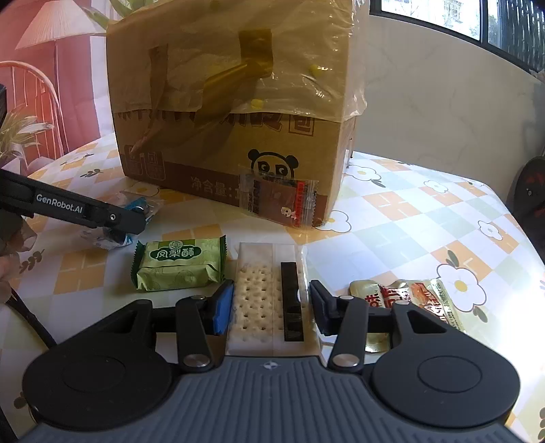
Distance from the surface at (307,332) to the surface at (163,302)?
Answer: Estimated: 108 millimeters.
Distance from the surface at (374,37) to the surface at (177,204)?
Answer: Estimated: 1363 millimeters.
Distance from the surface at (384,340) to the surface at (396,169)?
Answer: Estimated: 326 millimeters.
